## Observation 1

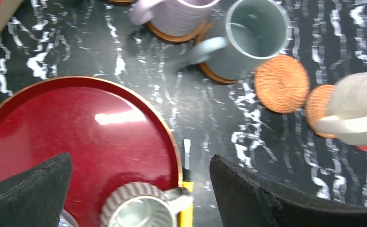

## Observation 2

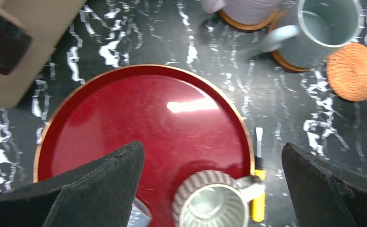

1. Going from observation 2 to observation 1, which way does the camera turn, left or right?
right
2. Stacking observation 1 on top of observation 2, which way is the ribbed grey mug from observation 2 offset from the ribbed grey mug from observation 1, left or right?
right
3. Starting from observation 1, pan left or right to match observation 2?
left
